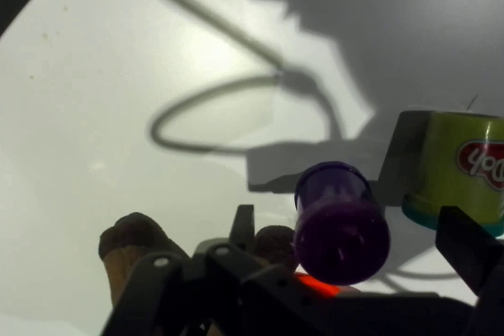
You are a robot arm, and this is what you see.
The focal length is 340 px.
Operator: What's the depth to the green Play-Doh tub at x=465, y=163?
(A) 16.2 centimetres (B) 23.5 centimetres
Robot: A
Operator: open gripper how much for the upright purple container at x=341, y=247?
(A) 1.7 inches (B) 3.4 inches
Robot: A
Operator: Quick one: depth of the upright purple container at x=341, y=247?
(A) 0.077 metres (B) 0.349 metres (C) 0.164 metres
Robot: C
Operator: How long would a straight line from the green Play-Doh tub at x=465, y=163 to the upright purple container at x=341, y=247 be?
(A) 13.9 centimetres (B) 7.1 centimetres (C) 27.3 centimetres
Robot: B
